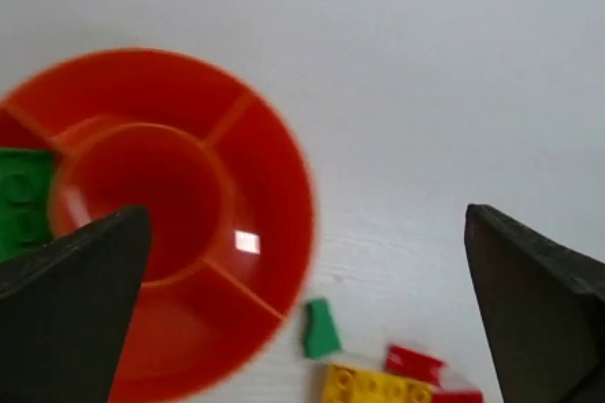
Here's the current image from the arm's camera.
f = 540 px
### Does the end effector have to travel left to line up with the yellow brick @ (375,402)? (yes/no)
No

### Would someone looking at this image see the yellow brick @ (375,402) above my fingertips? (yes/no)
No.

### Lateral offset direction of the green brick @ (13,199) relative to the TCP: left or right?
From what I can see, left.

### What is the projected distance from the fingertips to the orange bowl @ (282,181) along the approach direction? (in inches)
About 2.7 in along the axis.

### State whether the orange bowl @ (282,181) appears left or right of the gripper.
left

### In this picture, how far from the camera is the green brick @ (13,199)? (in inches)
Approximately 7.9 in.

